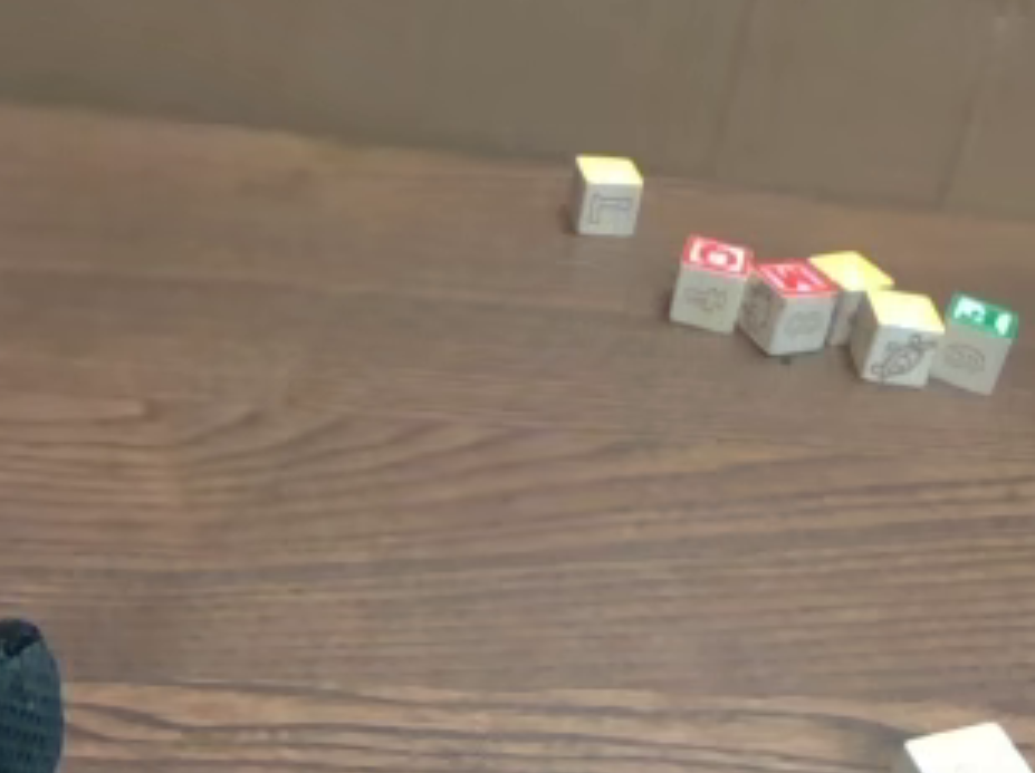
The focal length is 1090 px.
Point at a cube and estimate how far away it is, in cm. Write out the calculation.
Location: (979, 319)
Edge pixels: (960, 387), (988, 302)
Size in the image = √((988 − 960)² + (387 − 302)²) = 89 px
Physical size ≈ 4.0 cm
Depth = focal length × physical size ÷ size in the image = 1090 × 4.0 ÷ 89 = 49.0 cm
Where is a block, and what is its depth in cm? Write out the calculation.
Location: (718, 262)
Edge pixels: (702, 325), (723, 241)
Size in the image = √((723 − 702)² + (325 − 241)²) = 87 px
Physical size ≈ 3.8 cm
Depth = focal length × physical size ÷ size in the image = 1090 × 3.8 ÷ 87 = 47.6 cm
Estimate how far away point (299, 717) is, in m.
0.280
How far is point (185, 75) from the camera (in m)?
0.582
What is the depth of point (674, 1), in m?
0.588
